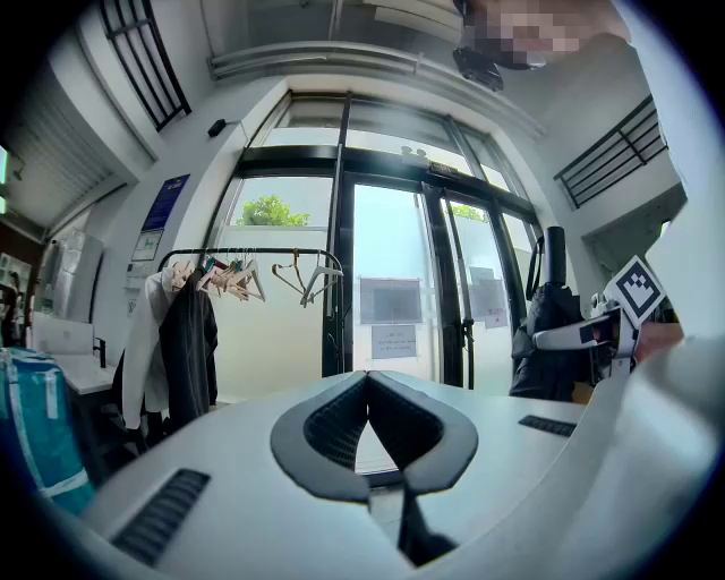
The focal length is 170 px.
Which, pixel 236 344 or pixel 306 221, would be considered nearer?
pixel 236 344

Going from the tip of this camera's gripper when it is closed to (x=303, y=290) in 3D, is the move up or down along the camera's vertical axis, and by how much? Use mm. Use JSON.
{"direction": "up", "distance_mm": 43}

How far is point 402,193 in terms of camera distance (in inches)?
53.72

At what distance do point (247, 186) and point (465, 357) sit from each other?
2.25 metres

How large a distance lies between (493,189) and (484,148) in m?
1.24

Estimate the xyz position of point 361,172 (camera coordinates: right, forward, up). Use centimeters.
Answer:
(-1.9, 132.9, 101.5)

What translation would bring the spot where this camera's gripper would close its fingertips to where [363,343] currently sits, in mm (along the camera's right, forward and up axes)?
(-14, 897, -283)

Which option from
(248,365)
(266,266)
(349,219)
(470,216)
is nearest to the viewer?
(248,365)

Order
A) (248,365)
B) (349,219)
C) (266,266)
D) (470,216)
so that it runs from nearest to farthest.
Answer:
(248,365)
(266,266)
(349,219)
(470,216)

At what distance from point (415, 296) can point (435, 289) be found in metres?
0.16

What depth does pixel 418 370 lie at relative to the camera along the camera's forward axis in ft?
3.34

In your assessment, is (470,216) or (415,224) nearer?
(415,224)

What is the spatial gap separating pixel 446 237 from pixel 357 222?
73.1 centimetres

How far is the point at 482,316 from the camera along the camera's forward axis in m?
1.19

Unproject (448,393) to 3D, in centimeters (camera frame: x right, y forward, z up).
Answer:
(4.1, 7.2, -5.2)

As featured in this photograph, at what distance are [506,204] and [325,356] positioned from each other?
7.927ft

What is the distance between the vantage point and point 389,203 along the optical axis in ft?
4.29

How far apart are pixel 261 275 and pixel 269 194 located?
74.8 centimetres

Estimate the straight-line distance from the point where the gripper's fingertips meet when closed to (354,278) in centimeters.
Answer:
100.2

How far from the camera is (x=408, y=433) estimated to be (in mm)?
67

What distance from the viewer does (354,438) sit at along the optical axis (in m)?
0.08

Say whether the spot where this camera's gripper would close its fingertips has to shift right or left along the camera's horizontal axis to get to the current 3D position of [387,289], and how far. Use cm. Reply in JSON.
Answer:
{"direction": "right", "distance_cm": 14.9}

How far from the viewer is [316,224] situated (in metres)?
1.20

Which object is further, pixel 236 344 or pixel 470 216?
pixel 470 216

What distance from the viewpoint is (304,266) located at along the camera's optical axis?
108.0 cm

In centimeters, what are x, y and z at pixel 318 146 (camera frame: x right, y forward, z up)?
(-40.5, 124.8, 127.6)

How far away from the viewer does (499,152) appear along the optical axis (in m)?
1.85
